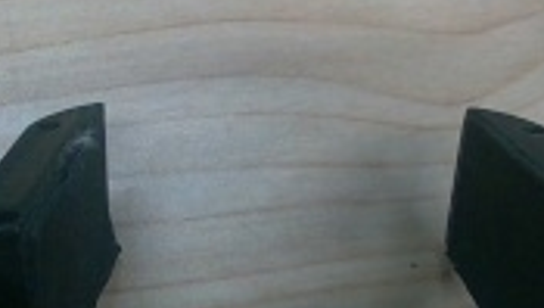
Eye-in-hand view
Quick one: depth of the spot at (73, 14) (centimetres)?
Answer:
It's roughly 12.7 centimetres from the lens.
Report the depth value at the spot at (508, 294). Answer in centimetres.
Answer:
8.7 centimetres.
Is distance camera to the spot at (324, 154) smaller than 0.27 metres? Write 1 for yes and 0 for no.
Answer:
1
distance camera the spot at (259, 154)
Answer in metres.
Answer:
It's about 0.119 metres away.
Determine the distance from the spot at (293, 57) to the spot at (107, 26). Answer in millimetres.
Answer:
It comes to 36 millimetres.
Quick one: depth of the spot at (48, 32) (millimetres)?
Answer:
I'd estimate 125 millimetres.
